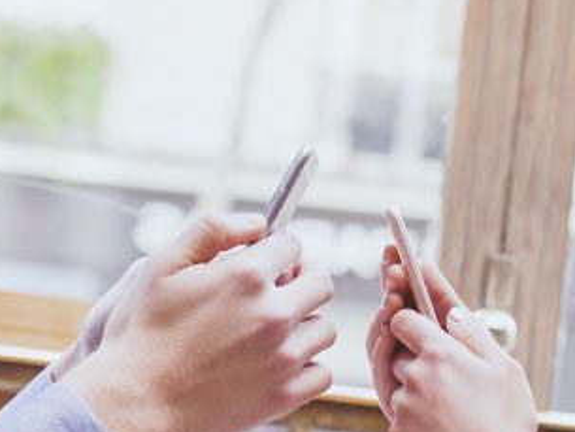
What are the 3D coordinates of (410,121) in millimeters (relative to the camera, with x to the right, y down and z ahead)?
(230, -177, 3118)

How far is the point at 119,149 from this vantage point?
310cm

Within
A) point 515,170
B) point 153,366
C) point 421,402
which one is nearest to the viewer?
point 153,366

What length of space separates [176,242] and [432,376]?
0.25m

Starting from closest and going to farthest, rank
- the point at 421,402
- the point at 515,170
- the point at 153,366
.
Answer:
the point at 153,366 → the point at 421,402 → the point at 515,170

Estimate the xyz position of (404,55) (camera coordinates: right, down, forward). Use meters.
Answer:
(0.22, -0.30, 3.17)

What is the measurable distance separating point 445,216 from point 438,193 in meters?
0.09

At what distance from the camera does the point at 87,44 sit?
3.11 meters

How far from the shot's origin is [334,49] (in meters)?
3.19

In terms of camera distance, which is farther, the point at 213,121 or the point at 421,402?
the point at 213,121

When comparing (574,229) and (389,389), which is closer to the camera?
(389,389)

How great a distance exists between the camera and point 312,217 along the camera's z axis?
3.25m

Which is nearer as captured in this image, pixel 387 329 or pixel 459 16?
pixel 387 329

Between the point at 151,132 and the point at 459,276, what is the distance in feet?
2.14

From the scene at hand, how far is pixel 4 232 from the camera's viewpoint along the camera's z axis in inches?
120

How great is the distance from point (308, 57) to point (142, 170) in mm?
389

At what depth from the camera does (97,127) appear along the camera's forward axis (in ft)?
10.2

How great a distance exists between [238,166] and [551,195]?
0.60 metres

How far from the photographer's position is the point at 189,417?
3.36 feet

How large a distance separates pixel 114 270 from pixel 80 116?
1.00 feet

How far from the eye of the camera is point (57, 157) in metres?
3.07

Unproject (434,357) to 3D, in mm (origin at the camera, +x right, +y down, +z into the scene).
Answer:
(109, 105, 1227)

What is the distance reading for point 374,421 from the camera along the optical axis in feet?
9.02
